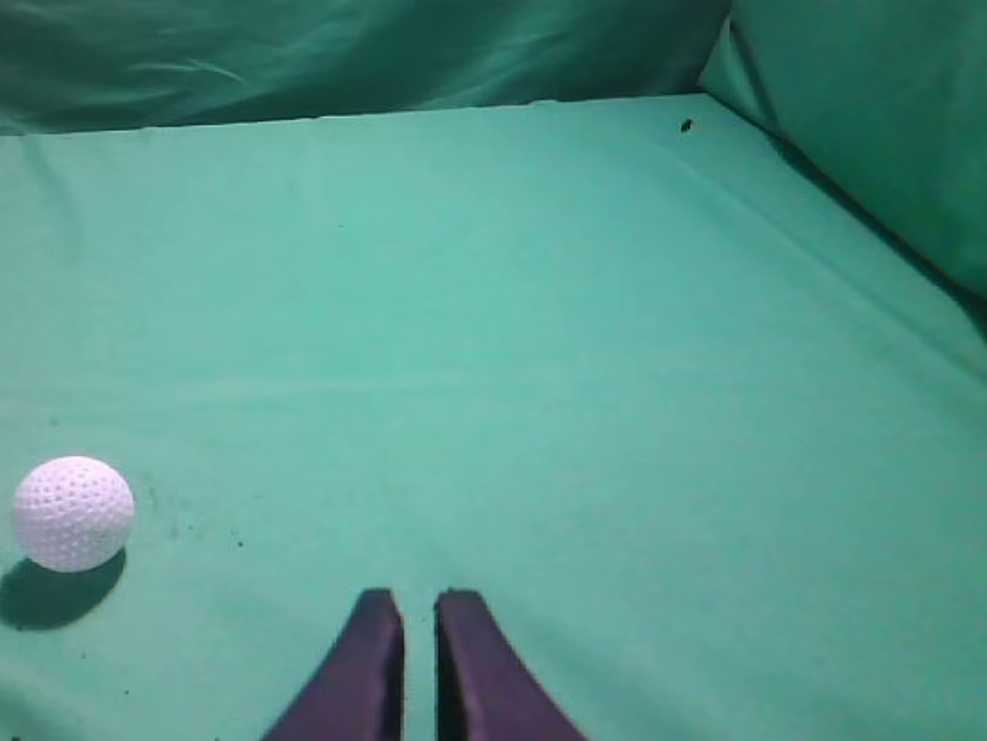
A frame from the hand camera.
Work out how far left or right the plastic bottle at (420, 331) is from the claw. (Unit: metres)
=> Not in this picture
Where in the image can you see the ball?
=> (72, 512)
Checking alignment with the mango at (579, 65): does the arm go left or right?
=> Not in view
